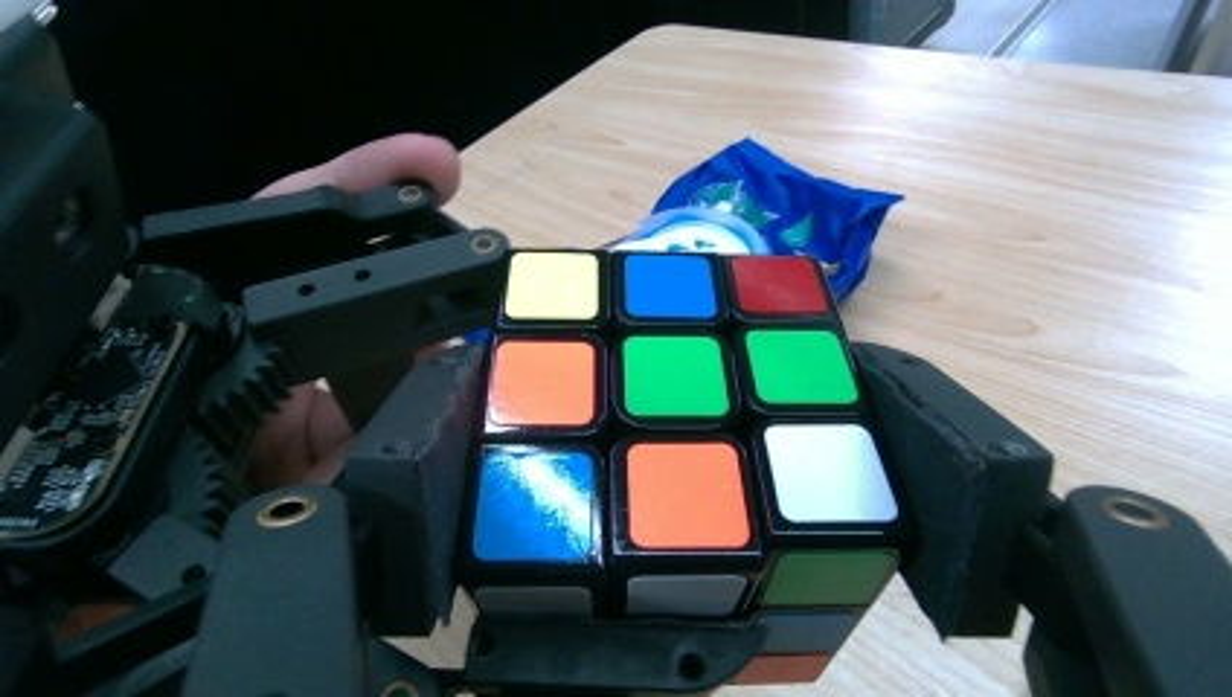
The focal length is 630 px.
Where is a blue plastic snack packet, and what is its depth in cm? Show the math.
Location: (745, 207)
Edge pixels: (665, 190), (872, 236)
Apparent size = √((872 - 665)² + (236 - 190)²) = 212 px
Real size ≈ 11.3 cm
Depth = focal length × real size / apparent size = 630 × 11.3 / 212 = 33.6 cm
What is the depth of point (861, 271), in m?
0.289
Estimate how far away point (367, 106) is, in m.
0.887
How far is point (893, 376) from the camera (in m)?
0.085
